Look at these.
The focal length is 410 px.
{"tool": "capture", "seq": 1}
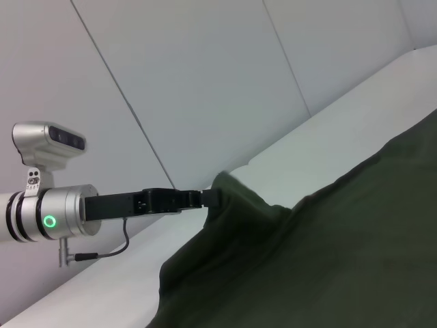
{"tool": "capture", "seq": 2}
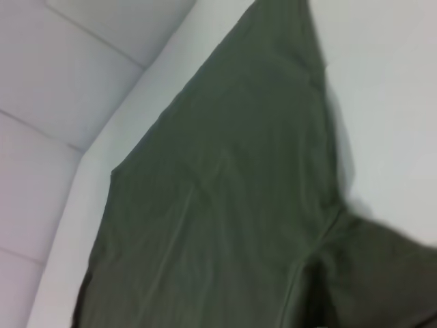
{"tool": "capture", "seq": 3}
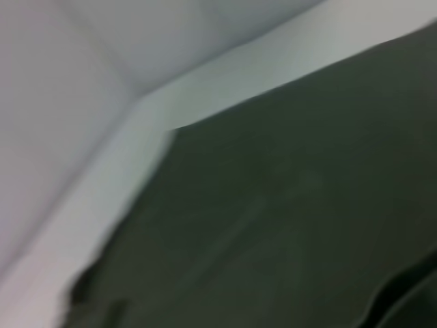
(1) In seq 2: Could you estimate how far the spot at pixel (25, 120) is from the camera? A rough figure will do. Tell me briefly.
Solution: Close to 121 cm.
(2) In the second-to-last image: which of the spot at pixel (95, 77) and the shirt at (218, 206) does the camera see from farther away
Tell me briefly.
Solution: Looks like the spot at pixel (95, 77).
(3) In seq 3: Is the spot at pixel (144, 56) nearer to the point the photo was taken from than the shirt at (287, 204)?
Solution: No.
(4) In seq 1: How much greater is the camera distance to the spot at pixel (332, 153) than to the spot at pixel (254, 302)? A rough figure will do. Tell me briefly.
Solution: Just about 29 cm.
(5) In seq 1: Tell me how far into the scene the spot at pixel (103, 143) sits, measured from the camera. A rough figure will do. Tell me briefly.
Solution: Estimated at 79 cm.
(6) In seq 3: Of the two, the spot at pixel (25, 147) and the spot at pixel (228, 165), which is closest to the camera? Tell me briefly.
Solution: The spot at pixel (228, 165) sits closer.
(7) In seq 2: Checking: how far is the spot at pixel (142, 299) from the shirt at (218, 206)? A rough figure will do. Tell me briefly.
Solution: It's about 15 cm.
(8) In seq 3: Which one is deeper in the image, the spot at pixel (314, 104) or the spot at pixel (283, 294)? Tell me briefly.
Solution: The spot at pixel (314, 104) is deeper.
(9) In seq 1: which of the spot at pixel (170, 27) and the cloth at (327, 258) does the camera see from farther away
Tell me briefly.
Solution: The spot at pixel (170, 27), it's more distant.
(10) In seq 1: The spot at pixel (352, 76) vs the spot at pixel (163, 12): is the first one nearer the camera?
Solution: No.
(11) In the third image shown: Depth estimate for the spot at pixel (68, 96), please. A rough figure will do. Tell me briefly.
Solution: I'd say 113 cm.
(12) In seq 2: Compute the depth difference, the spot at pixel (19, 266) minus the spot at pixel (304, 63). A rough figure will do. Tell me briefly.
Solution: It's 58 cm deeper.
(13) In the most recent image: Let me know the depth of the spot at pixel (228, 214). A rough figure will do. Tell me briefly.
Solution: 49 cm, roughly.
